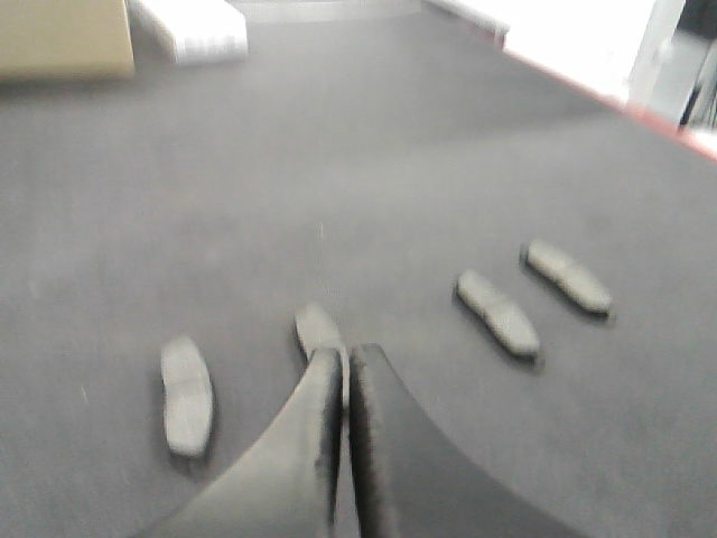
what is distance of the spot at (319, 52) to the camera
Approximately 110.4 cm.
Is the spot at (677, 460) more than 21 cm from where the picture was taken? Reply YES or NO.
YES.
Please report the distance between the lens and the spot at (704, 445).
Approximately 41.1 cm.
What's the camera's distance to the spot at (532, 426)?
Approximately 41.7 cm.
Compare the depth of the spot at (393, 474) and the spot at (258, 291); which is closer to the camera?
The spot at (393, 474).
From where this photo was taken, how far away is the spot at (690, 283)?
Approximately 56.8 cm.
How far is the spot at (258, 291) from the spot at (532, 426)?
Approximately 26.1 cm.
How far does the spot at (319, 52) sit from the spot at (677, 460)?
Approximately 93.3 cm.
